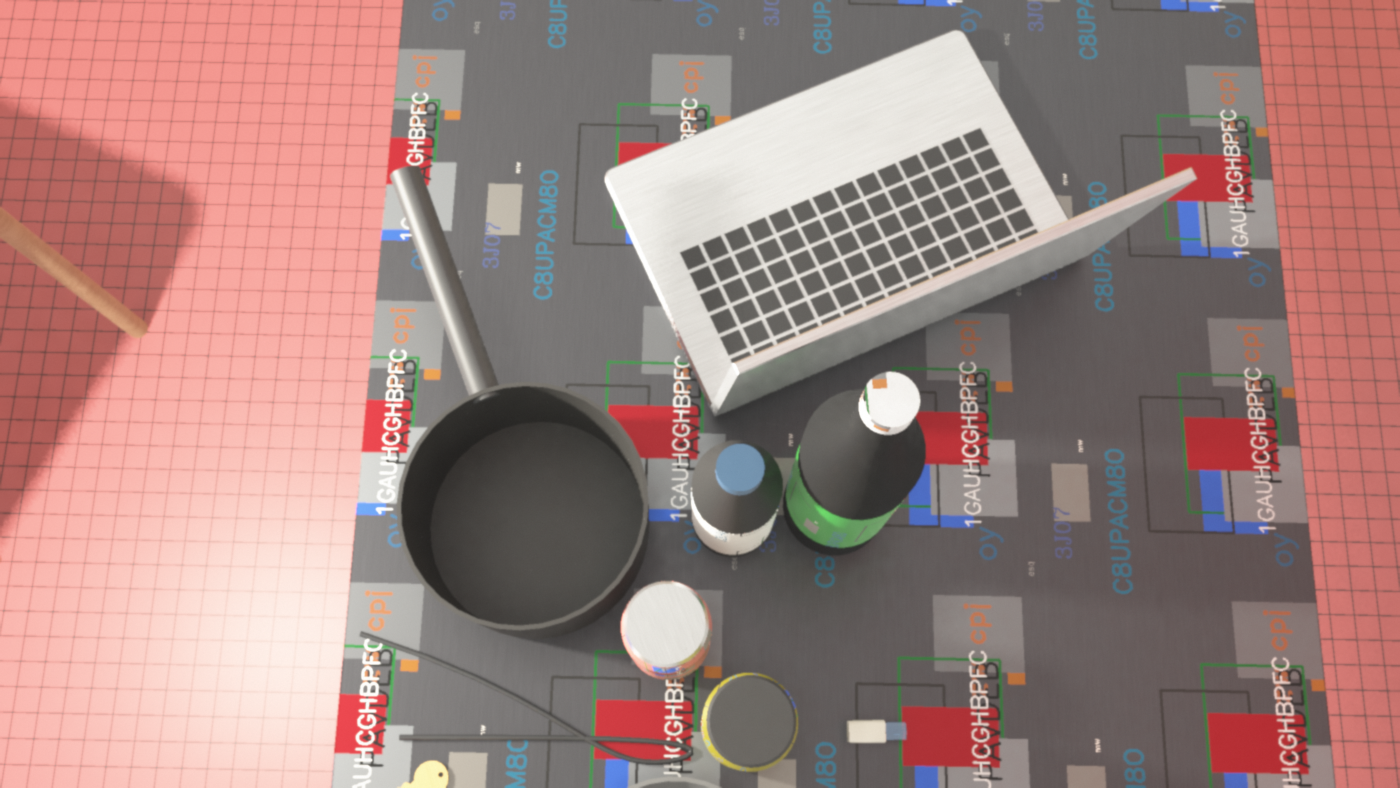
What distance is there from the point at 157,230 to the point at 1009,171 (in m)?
1.416

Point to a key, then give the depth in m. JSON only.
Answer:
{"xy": [429, 776], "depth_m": 0.931}

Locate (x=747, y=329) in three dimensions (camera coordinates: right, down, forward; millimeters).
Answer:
(36, -49, 1010)

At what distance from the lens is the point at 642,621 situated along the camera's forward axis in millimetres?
859

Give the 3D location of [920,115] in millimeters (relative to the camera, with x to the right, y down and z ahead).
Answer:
(177, -224, 1060)

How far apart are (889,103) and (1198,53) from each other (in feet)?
0.868

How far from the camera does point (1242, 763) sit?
36.95 inches

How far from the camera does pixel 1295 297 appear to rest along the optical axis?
6.438ft

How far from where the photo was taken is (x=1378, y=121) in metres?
2.040

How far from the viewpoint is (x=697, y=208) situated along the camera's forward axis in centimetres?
103.7

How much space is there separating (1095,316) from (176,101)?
155.8cm

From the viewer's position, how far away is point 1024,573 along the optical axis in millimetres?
974

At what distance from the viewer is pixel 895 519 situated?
0.984 metres

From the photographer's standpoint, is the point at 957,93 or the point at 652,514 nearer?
the point at 652,514

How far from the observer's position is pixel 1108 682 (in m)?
0.953

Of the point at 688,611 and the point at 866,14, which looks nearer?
the point at 688,611

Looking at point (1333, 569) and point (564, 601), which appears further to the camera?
point (1333, 569)

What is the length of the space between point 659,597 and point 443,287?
0.262 meters
